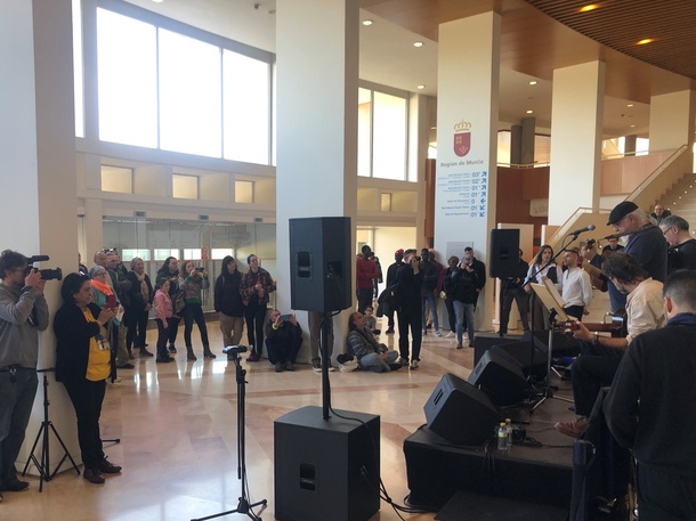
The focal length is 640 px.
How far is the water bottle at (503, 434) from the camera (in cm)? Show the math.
Endpoints: (502, 422), (502, 450)
Physical span ~ 17.6 cm
Span in pixels = 450 - 422 = 28 px
Depth = focal length * physical span / span in pixels = 640 * 17.6 / 28 = 402.3 cm
